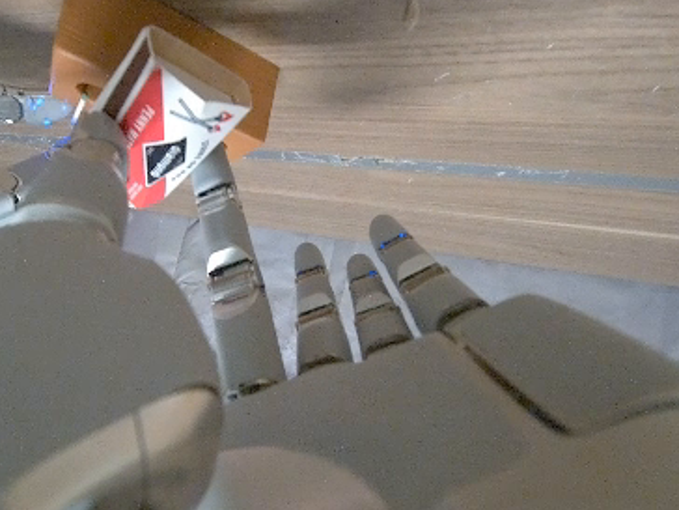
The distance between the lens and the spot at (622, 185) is 296 mm.
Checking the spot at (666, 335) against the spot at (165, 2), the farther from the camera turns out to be the spot at (666, 335).
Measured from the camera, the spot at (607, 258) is 460 mm away.
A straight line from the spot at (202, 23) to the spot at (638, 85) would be 186 mm long.
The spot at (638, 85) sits 200 mm from the camera.
